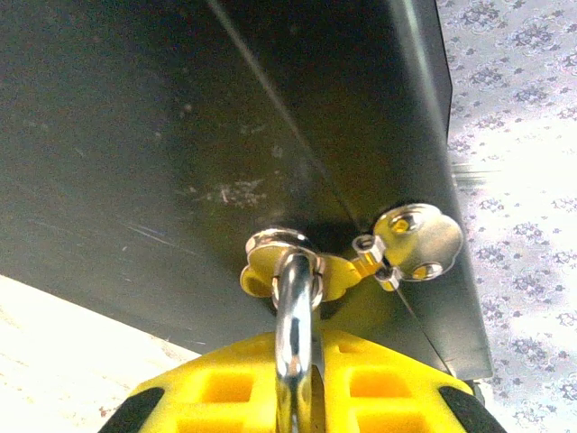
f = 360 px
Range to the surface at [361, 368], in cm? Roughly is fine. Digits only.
7

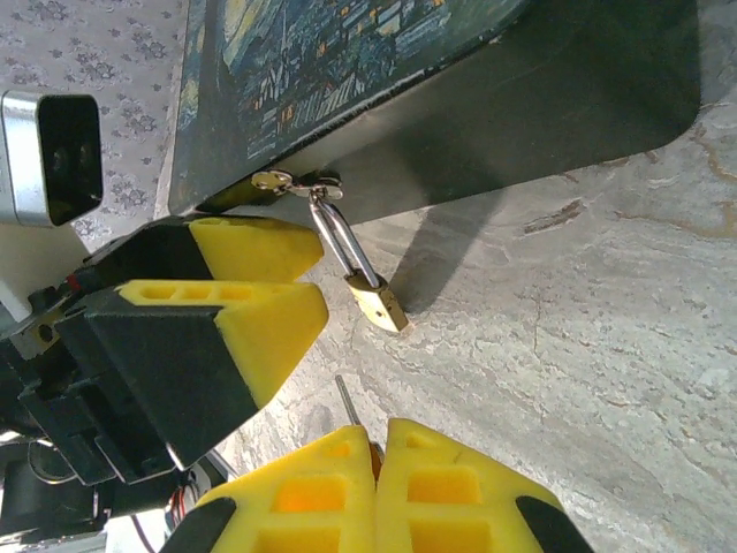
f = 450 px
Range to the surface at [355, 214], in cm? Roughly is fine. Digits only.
23

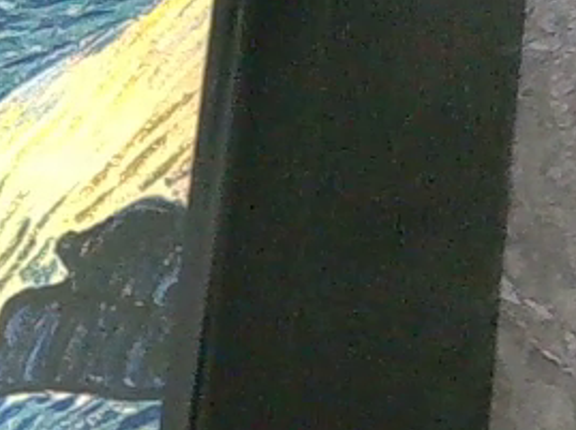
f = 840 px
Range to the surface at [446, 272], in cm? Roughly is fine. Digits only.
13

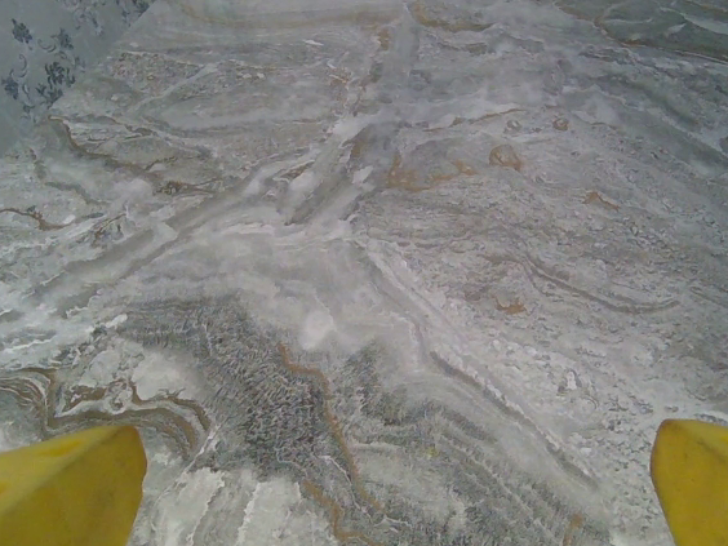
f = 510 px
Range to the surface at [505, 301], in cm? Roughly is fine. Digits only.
17

